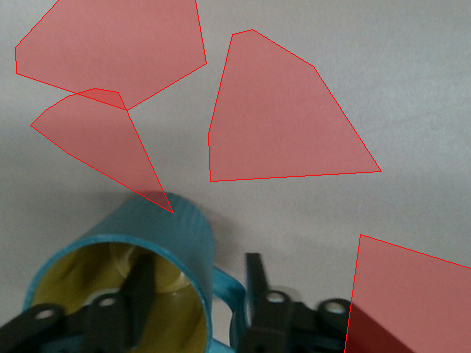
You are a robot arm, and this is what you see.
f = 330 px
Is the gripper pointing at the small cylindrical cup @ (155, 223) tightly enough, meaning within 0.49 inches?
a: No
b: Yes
a
